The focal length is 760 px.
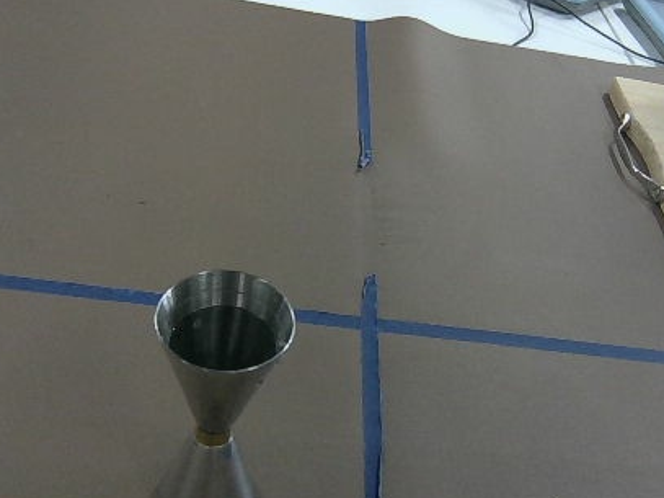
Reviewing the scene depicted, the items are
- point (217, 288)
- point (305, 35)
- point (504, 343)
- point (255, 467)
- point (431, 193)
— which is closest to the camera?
point (217, 288)

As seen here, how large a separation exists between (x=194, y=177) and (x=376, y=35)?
0.286m

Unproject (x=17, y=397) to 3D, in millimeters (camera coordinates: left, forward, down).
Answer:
(148, 365, 70)

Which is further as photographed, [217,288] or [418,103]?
[418,103]

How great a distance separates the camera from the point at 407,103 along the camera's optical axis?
628mm

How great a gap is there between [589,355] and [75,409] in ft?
0.937

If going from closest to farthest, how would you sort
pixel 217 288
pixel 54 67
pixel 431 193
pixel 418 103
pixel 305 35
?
pixel 217 288
pixel 431 193
pixel 54 67
pixel 418 103
pixel 305 35

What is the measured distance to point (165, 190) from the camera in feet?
1.626

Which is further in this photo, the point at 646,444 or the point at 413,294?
the point at 413,294

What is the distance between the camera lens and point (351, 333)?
42.8 cm

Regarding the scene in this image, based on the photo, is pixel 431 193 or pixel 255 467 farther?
pixel 431 193

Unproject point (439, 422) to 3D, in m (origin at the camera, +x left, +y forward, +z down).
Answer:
(-0.056, 0.391, 0.089)

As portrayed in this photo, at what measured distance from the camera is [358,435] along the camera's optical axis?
37.8 cm

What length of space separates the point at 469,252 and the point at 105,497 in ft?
0.887

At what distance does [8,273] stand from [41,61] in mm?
231

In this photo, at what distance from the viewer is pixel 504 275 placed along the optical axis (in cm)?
48.5

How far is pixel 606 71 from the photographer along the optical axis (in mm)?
739

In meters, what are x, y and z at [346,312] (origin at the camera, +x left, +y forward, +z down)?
(-0.009, 0.439, 0.037)

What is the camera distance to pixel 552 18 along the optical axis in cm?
108.9

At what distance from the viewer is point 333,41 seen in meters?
0.690

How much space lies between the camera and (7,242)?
43.9 cm

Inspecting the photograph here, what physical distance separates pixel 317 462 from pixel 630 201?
34.6cm

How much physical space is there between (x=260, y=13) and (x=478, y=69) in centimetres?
21.0
